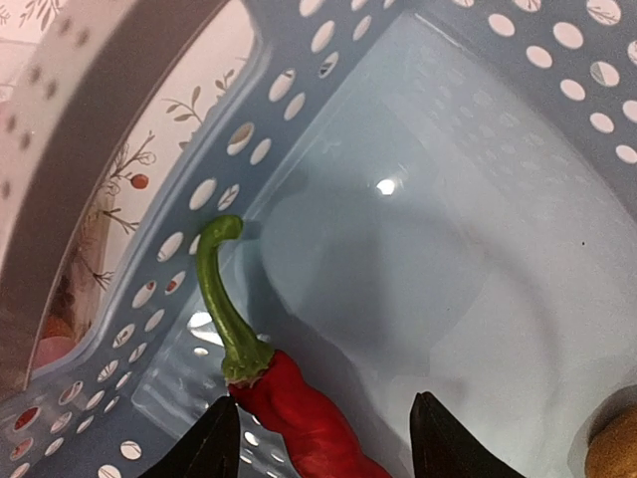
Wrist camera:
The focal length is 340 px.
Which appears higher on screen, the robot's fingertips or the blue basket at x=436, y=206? the blue basket at x=436, y=206
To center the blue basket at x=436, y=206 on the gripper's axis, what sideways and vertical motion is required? right by 3.6 centimetres; up by 5.1 centimetres
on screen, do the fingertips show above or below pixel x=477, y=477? above
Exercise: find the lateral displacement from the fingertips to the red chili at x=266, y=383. left by 1.7 centimetres
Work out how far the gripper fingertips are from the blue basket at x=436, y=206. ~7.3 centimetres
